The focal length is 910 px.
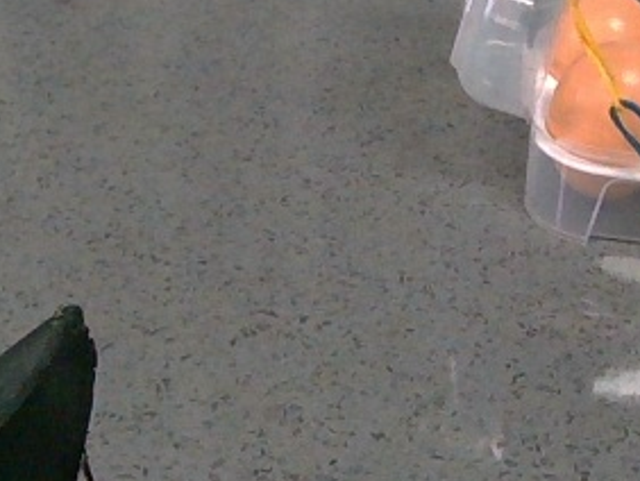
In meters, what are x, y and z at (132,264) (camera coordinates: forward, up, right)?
(0.304, -0.007, -0.061)

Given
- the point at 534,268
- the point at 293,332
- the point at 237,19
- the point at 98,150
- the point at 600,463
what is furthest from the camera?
the point at 237,19

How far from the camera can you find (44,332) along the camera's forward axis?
0.316 feet

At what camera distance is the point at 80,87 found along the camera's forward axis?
39.7 cm

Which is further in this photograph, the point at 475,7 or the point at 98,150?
the point at 98,150

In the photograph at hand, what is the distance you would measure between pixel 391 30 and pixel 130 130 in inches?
5.92

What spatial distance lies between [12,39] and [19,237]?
0.524 feet

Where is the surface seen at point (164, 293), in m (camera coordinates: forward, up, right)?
(0.291, -0.016, -0.048)

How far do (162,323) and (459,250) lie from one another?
0.101m

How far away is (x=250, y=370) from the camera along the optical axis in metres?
0.266

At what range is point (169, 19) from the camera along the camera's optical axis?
45.4 cm

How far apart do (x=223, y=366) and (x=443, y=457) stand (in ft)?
0.225

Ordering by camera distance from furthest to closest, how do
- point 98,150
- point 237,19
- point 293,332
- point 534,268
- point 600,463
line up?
point 237,19
point 98,150
point 534,268
point 293,332
point 600,463

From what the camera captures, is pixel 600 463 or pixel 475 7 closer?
pixel 600 463

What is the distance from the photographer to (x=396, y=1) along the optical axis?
478 mm

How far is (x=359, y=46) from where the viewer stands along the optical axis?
1.424 feet

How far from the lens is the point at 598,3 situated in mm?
323

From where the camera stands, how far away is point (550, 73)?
31.0 cm

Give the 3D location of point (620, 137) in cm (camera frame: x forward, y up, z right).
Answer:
(28.6, 3.3, 9.7)

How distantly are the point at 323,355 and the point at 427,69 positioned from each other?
190 millimetres

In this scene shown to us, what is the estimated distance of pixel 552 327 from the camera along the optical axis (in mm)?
280

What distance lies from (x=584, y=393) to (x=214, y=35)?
265 mm
